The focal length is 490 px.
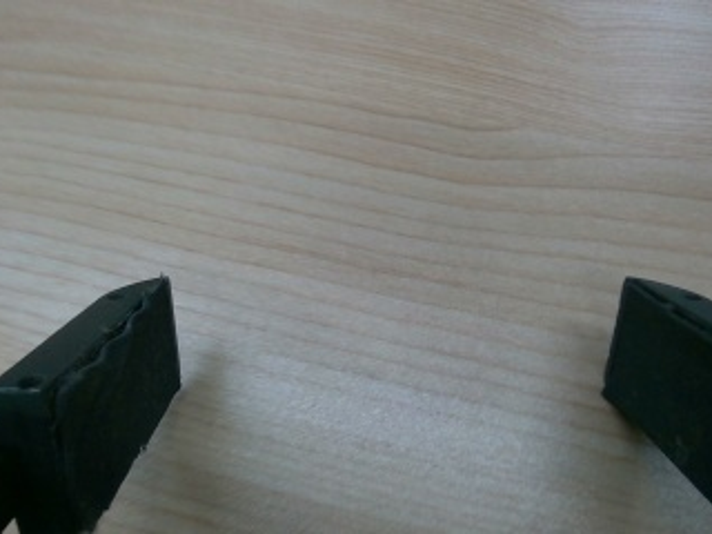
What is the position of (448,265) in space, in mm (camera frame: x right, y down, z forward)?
(22, 0, 115)

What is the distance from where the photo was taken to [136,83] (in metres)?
0.146

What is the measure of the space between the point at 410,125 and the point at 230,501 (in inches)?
4.05

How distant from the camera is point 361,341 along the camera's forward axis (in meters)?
0.106

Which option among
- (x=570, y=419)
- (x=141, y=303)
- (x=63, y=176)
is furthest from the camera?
(x=63, y=176)

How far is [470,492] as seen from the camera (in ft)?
0.303

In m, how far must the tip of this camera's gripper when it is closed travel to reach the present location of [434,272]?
0.013

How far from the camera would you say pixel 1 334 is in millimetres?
108

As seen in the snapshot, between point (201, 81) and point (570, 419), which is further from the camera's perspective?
point (201, 81)

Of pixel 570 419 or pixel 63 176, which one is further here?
pixel 63 176

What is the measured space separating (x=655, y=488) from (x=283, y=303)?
0.273 feet

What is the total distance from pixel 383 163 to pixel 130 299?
0.250 feet

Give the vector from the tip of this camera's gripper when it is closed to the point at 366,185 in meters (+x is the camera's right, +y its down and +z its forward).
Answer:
(-0.004, -0.028, 0.013)

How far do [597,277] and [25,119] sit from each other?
0.532 feet

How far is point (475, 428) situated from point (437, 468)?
0.011 m

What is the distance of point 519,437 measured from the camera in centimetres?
9.7

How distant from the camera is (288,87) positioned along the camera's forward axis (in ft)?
0.470

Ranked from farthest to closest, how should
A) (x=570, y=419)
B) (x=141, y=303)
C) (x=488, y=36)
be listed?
(x=488, y=36) → (x=570, y=419) → (x=141, y=303)

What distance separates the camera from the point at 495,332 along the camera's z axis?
107mm

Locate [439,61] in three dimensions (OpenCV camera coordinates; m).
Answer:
(0.025, -0.063, 0.147)

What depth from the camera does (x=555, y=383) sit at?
4.02 inches

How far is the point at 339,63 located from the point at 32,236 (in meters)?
0.098

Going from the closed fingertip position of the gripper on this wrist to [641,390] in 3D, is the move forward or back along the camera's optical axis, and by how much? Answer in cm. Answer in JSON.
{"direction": "back", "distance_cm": 3.3}

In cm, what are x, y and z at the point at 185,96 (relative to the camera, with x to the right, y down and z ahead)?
(-5.1, -5.1, 14.3)

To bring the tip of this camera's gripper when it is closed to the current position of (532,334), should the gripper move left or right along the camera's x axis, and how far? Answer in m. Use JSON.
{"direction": "right", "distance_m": 0.032}

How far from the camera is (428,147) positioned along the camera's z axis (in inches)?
5.18

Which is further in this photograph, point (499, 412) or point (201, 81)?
point (201, 81)
